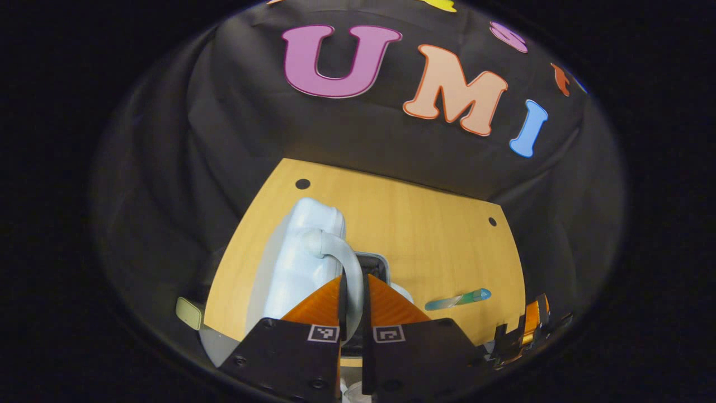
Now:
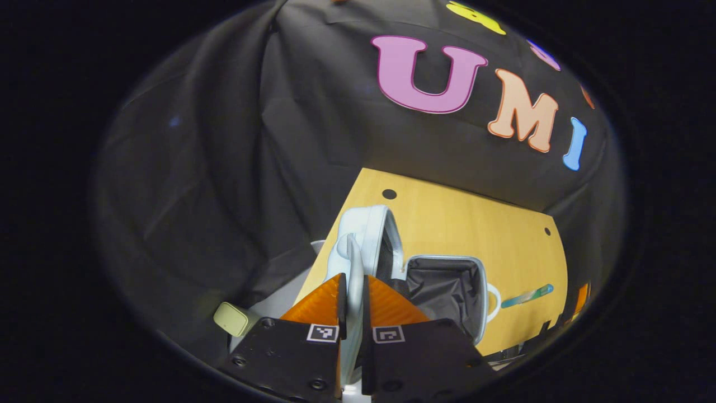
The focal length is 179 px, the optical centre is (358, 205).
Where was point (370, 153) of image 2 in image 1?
[289, 143]
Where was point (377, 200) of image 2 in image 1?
[289, 191]
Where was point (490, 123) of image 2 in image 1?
[406, 103]
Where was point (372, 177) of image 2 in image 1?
[289, 167]
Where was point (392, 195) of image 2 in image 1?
[306, 184]
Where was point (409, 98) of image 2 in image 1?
[313, 85]
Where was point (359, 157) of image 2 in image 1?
[278, 148]
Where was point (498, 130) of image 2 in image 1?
[416, 110]
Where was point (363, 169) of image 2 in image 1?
[284, 159]
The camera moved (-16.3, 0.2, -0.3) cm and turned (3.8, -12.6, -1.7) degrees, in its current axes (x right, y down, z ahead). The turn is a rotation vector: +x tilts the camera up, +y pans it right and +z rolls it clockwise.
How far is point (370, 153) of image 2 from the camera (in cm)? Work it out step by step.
In image 1: (289, 143)
Lens distortion: too large to triangulate
Depth ≈ 62.4 cm
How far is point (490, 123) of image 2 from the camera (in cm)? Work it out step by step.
In image 1: (406, 103)
Lens distortion: too large to triangulate
Depth ≈ 35.1 cm
